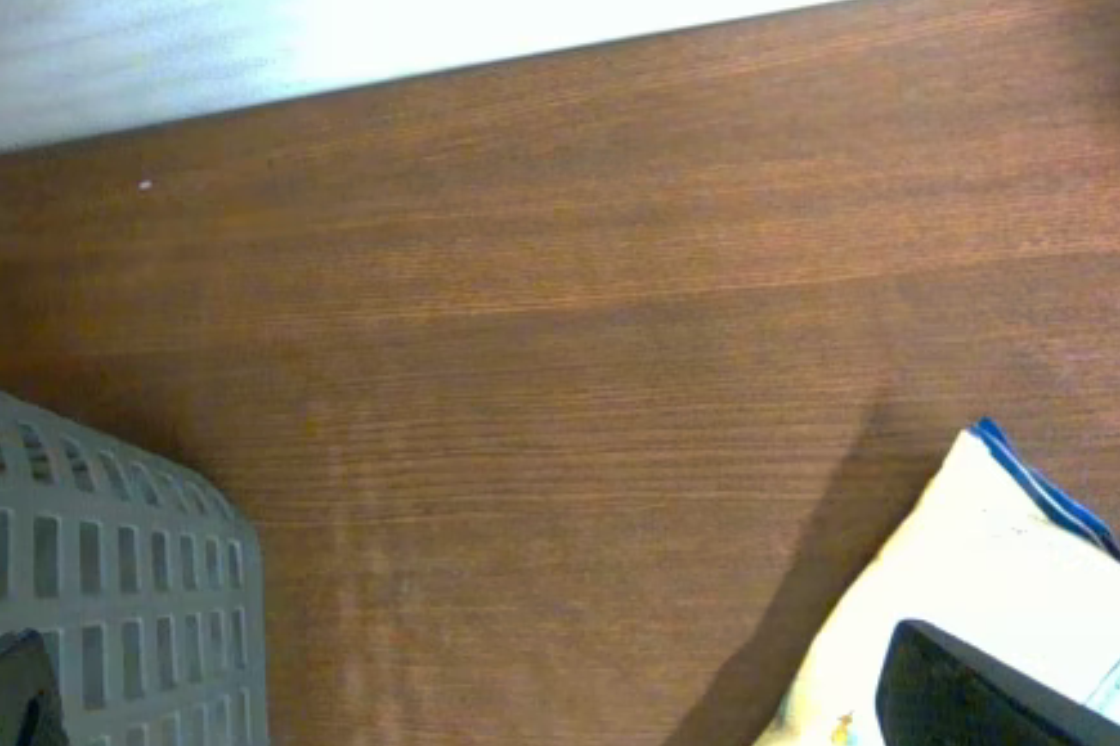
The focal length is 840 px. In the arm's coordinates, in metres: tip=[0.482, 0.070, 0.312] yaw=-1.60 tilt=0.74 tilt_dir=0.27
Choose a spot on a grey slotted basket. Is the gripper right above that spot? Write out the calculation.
Grey slotted basket: at (45, 531)
Going straight down, the gripper lands at: (645, 608)
Error right in the image ≈ -0.195 m
Error up in the image ≈ 0.026 m
Image right, in the arm's axes = (cos(yaw), sin(yaw)) = (cos(-1.60), sin(-1.60)) = (-0.029, -1.000)
Image up, in the arm's axes = (-sin(yaw), cos(yaw)) = (1.000, -0.029)
Move = error right × image right + error up × image up = -0.195 × (-0.029, -1.000) + 0.026 × (1.000, -0.029) = (0.032, 0.194) m
Target = tip + move = (0.482, 0.070) + (0.032, 0.194) = (0.514, 0.264) m
Length of the move = √(0.032² + 0.194²) = 0.197 m
Lined up (within 0.02 m)? 0.197 ≥ 0.02, so no
